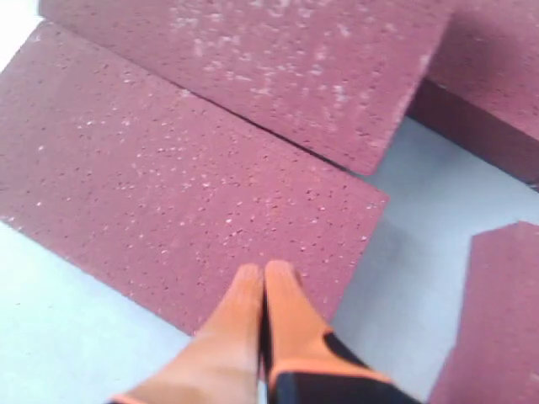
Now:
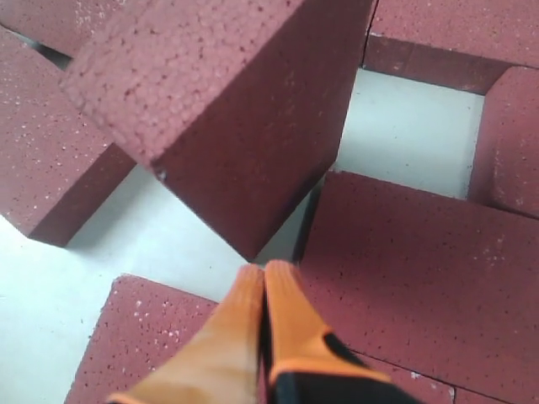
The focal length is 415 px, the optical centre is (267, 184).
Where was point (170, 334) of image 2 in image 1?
out of view
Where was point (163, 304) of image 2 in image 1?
out of view
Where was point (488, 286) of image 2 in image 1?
out of view
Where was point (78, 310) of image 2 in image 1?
out of view
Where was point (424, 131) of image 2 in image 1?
out of view
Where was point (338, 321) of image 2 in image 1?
out of view
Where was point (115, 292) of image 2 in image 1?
out of view
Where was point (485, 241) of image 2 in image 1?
out of view
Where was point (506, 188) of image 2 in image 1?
out of view
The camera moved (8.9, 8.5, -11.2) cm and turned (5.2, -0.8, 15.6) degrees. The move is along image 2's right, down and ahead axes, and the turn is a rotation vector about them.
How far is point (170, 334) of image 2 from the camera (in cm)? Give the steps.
In image 1: out of view, so can't triangulate
Depth: about 28.3 cm
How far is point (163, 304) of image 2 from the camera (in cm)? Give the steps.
In image 1: out of view, so can't triangulate
Depth: about 29.0 cm
